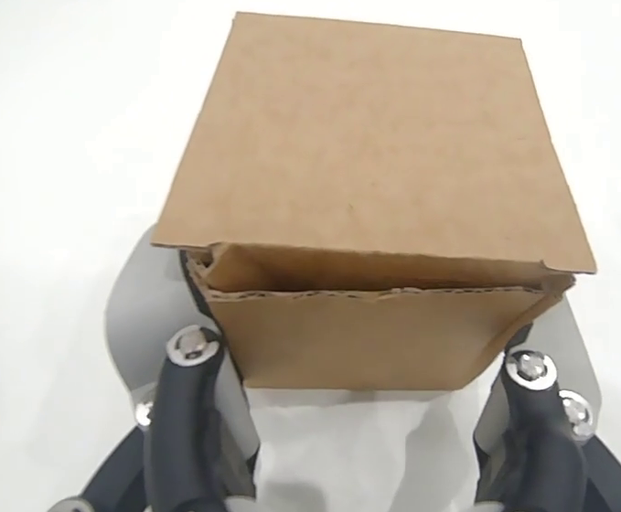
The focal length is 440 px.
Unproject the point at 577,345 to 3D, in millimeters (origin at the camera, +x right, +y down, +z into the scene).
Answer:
(60, 20, 92)

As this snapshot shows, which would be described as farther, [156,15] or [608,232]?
[156,15]

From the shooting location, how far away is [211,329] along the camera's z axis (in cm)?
9.2

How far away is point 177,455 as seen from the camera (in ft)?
0.237

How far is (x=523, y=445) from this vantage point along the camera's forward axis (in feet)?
0.241

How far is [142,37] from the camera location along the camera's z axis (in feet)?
0.809

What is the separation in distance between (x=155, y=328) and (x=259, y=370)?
0.042 m

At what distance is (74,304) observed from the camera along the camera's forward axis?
0.541 feet

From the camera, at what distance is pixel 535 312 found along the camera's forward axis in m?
0.092

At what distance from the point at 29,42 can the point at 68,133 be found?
77mm

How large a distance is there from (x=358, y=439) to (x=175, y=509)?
0.288 feet

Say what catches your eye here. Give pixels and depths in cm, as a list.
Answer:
- carton [376,161]: 9.2 cm

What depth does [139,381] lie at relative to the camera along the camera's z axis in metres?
0.089

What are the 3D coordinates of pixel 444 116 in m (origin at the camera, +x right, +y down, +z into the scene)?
(0.031, -0.033, 0.100)

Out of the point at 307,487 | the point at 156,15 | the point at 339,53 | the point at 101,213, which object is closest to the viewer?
the point at 339,53

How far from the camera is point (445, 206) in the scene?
0.085 meters

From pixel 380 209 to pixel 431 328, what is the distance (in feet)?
0.113

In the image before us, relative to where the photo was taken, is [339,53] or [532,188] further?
[339,53]
